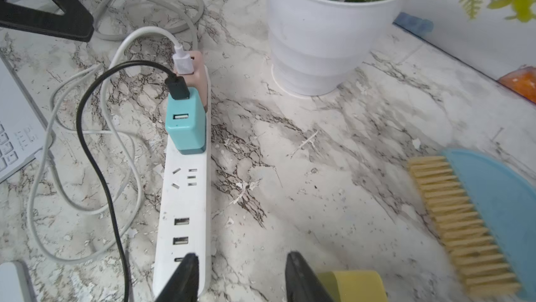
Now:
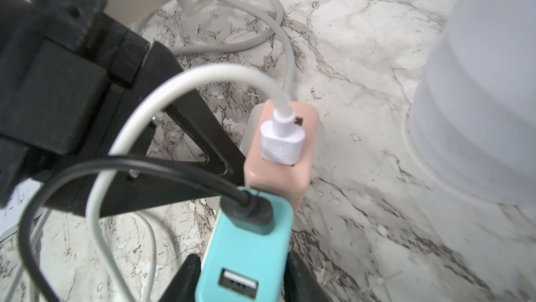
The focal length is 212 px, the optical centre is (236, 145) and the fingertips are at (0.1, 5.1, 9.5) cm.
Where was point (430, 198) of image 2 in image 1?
[281, 99]
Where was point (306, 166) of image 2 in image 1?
[198, 72]
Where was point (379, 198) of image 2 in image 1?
[257, 103]
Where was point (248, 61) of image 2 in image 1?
[181, 39]
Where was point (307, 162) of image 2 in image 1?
[199, 71]
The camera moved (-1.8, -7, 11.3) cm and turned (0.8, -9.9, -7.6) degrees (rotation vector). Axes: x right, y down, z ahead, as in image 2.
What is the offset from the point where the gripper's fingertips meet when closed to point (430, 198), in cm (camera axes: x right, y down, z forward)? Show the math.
In image 1: (281, 99)
Lens distortion: small
Corrected for the turn = (281, 99) rotated by (-0.8, 9.9, 7.6) degrees = (327, 109)
Parallax in x = 327 − 430 = -103 px
Pixels from centre = 327 − 236 = 91 px
Depth = (focal length × move right − pixels from centre × move ahead) ÷ parallax = (212 × (-1.8) − 91 × 11.3) ÷ (-103) = (-381.6 − 1028.3) ÷ (-103) = -1409.9 ÷ (-103) = 13.7 cm
Right of the camera ≈ 12.6 cm
Down from the camera ≈ 3.2 cm
Offset = (right, down, depth) − fingertips = (12.6, 3.2, 13.7) − (0.1, 5.1, 9.5) = (12.5, -1.9, 4.2) cm
Between the fingers? no
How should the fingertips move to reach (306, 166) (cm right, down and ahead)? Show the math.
In image 1: (198, 72)
Lens distortion: small, but non-square pixels can throw off triangulation
Depth ≈ 8.1 cm
Right of the camera = (x − centre x) × depth ÷ focal length = (306 − 236) × 8.1 ÷ 212 = 2.7 cm
Down from the camera = (y − centre y) × depth ÷ focal length = (166 − 145) × 8.1 ÷ 212 = 0.8 cm
Offset = (right, down, depth) − fingertips = (2.7, 0.8, 8.1) − (0.1, 5.1, 9.5) = (2.6, -4.3, -1.4) cm
Between the fingers? no
